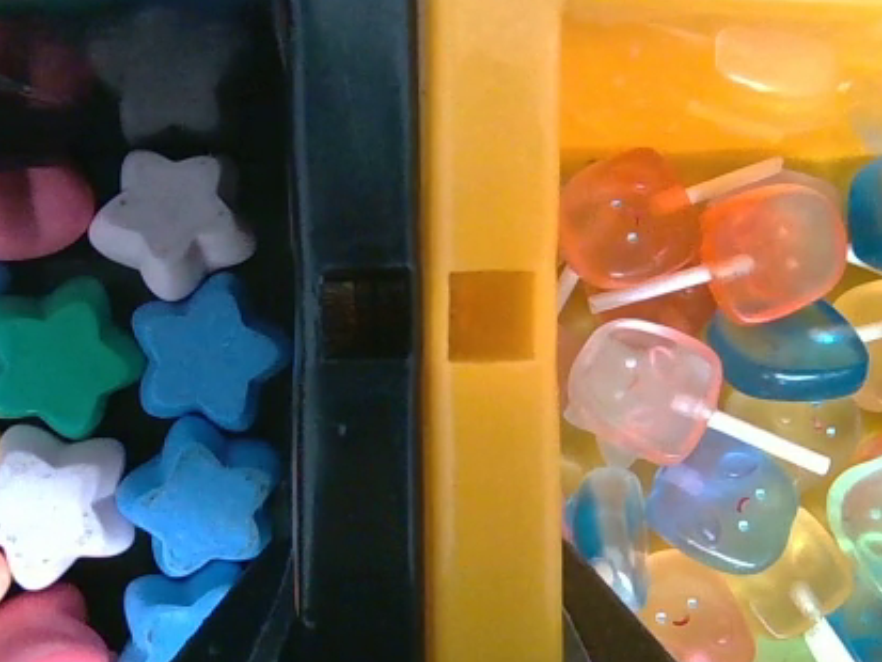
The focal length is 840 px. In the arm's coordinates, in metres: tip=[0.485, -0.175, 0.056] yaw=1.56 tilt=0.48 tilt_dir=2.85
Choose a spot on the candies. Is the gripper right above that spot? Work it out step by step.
Candies: pixel (48, 364)
Where the gripper would land: (421, 587)
Error right in the picture: about -0.049 m
Error up in the picture: about 0.024 m
Picture right, in the arm's axes = (cos(yaw), sin(yaw)) = (cos(1.56), sin(1.56)) = (0.011, 1.000)
Picture up, in the arm's axes = (-sin(yaw), cos(yaw)) = (-1.000, 0.011)
Move = error right * picture right + error up * picture up = -0.049 * (0.011, 1.000) + 0.024 * (-1.000, 0.011) = (-0.025, -0.049) m
New position = tip + move = (0.485, -0.175) + (-0.025, -0.049) = (0.460, -0.224) m
Distance to move = sqrt((-0.025)^2 + (-0.049)^2) = 0.055 m
Lined up (within 0.02 m)? 0.055 >= 0.02, so no
